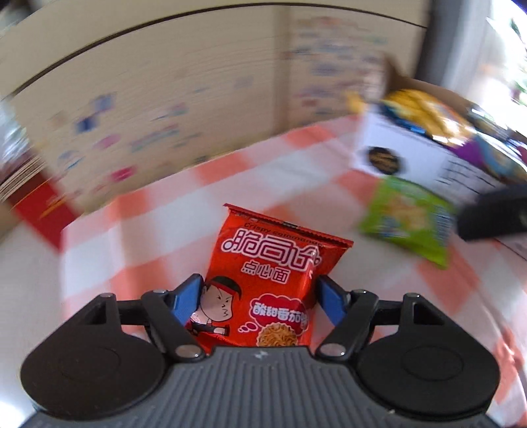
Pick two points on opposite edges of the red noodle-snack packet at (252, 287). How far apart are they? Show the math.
Real size ≈ 6.1 cm
Edge pixels: (207, 273), (313, 307)
Apparent size = √((313 - 207)² + (307 - 273)²) = 111 px
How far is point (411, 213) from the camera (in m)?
0.173
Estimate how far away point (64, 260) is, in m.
0.182
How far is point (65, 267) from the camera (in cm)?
17.7
